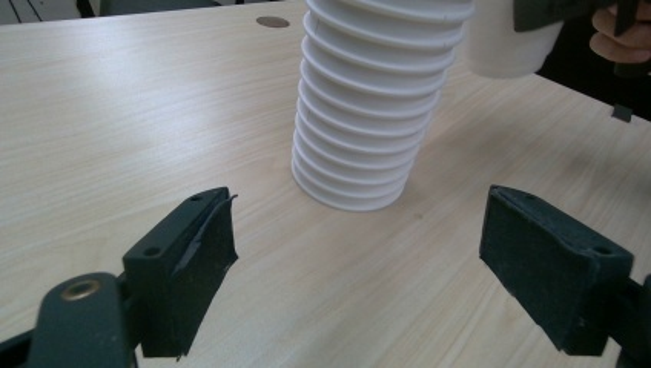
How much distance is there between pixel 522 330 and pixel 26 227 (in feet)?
0.940

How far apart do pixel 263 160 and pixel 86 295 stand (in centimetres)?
20.3

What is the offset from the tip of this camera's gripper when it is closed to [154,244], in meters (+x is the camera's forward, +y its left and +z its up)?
(-0.046, 0.044, -0.005)

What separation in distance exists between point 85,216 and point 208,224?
165 mm

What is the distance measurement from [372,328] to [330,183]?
0.092m

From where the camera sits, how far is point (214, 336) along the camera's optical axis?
160 millimetres

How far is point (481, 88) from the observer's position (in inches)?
16.57

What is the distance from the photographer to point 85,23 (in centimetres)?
39.3

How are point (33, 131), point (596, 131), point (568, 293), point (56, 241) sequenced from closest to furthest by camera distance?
point (568, 293) → point (56, 241) → point (33, 131) → point (596, 131)

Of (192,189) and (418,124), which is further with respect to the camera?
(192,189)

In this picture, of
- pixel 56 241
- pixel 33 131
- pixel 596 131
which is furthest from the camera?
pixel 596 131

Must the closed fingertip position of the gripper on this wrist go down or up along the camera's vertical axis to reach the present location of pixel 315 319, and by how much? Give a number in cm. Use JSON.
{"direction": "down", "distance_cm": 6.3}

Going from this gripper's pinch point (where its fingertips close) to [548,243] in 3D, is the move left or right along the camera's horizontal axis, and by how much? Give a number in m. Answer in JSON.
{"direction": "right", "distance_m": 0.039}

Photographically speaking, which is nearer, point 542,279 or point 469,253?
point 542,279

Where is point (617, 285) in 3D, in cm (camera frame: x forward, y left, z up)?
(6.3, -5.6, -1.9)

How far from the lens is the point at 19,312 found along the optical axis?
156mm

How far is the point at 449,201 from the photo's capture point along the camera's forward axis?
0.256m

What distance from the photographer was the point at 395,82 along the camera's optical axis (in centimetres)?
17.0

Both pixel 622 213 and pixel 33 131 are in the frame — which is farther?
pixel 622 213

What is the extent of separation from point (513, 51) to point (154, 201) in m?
0.268

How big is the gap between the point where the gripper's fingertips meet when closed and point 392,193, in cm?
12.7

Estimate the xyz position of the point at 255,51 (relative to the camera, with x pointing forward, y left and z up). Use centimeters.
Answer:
(40.4, 8.5, 16.2)

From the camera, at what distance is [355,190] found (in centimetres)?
22.0

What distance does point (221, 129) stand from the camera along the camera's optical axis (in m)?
0.281

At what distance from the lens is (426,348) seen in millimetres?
171

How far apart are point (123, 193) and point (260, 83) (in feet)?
0.603

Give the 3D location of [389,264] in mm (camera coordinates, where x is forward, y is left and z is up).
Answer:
(206, -39, -50)
